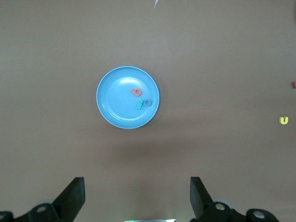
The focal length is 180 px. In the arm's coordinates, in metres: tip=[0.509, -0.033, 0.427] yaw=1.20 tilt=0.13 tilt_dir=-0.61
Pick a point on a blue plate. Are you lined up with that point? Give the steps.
Blue plate: pixel (111, 111)
Going straight down, the gripper lands at: (150, 104)
Offset right in the image ≈ -0.128 m
Offset up in the image ≈ -0.022 m
Image right, in the arm's axes = (cos(yaw), sin(yaw)) = (cos(1.20), sin(1.20)) = (0.362, 0.932)
Image up, in the arm's axes = (-sin(yaw), cos(yaw)) = (-0.932, 0.362)
Move = offset right × image right + offset up × image up = -0.128 × (0.362, 0.932) + (-0.022) × (-0.932, 0.362) = (-0.026, -0.127) m
Goal = tip + move = (0.509, -0.033) + (-0.026, -0.127) = (0.483, -0.160) m
Distance to move = √((-0.026)² + (-0.127)²) = 0.130 m
Lined up (within 0.02 m)? 0.130 ≥ 0.02, so no
